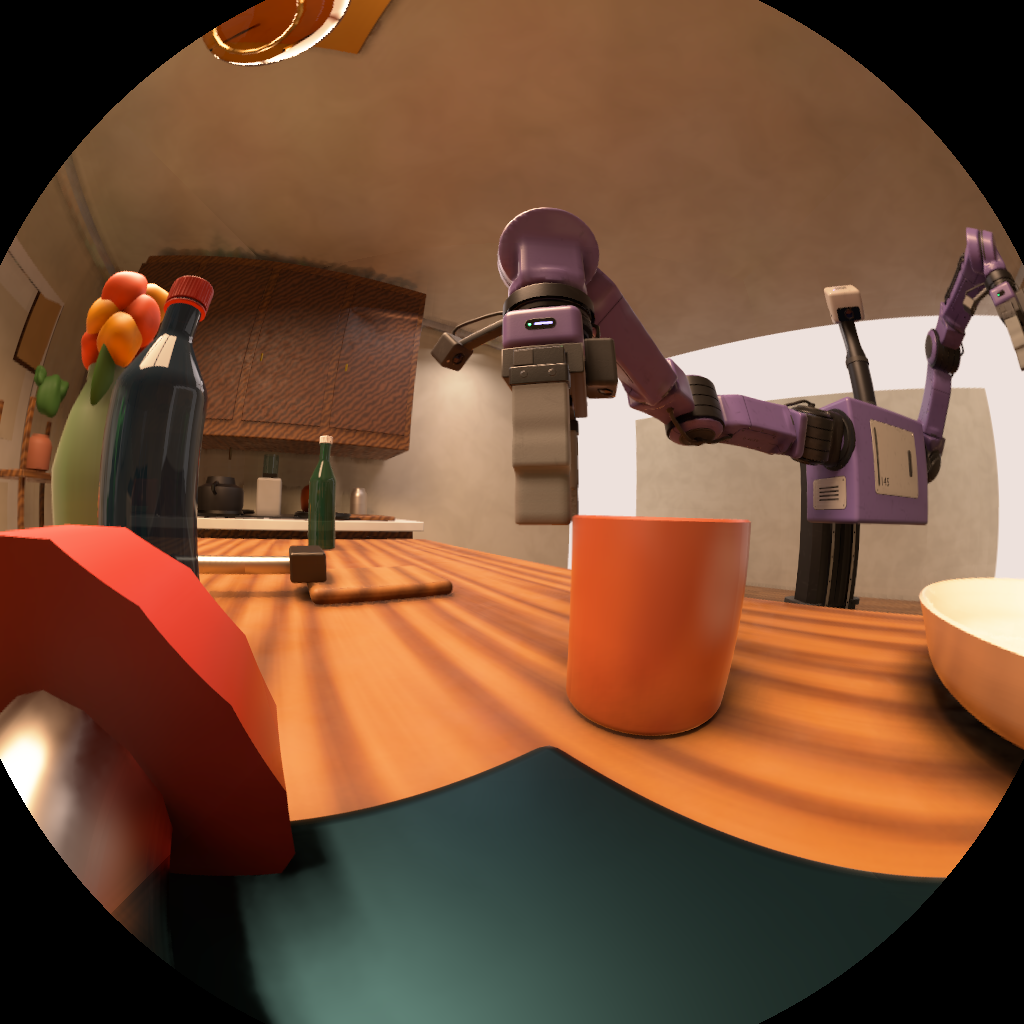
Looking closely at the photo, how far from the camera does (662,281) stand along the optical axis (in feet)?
6.900

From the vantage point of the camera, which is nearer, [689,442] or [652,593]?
[652,593]

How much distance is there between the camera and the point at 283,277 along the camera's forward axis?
1.610 meters

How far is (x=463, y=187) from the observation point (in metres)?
1.330

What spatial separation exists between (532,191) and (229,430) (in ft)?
7.546

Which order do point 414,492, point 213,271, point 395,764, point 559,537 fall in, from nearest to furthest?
point 395,764 < point 213,271 < point 414,492 < point 559,537

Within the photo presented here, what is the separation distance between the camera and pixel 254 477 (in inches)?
83.20

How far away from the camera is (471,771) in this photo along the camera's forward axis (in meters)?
0.101

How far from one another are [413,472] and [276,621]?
9.337ft

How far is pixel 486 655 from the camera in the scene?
8.49 inches

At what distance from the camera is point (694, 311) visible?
2.422m

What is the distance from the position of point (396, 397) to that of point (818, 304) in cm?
362.4

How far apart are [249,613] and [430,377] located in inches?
123.94

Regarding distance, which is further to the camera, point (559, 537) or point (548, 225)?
point (559, 537)

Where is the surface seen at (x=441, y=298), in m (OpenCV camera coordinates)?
(-0.620, -1.878, 2.567)

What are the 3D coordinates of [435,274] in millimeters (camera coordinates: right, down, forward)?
(-605, -1878, 2212)

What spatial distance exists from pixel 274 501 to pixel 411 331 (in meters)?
1.567

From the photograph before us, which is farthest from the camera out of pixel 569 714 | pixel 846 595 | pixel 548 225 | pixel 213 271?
pixel 213 271

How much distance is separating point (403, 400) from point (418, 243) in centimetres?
118.0

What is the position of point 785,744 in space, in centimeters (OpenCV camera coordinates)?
(11.8, 10.0, 8.9)

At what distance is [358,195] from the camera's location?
49.97 inches

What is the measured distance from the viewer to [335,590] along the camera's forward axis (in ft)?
0.978

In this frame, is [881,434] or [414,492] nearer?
[881,434]
